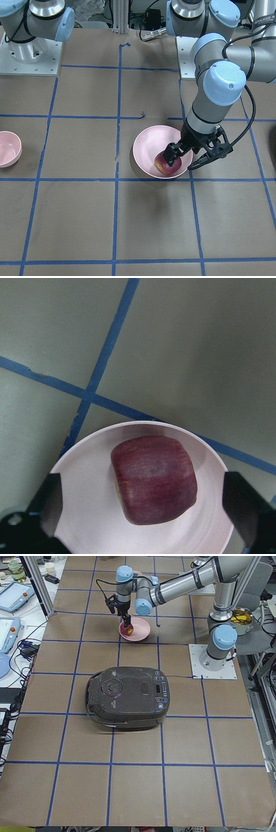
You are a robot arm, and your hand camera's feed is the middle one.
what depth is the plate located at (82, 508) at
Tell me briefly.
27.9 cm, roughly.
what depth is the apple located at (154, 478) at
Tell me briefly.
20.7 cm, roughly.
Looking at the apple located at (154, 478), how wide is it? Tell me briefly.
About 6.2 cm.
Distance, the apple located at (154, 478) to the plate located at (82, 508)? Tell me briefly.
The distance is about 10.8 cm.
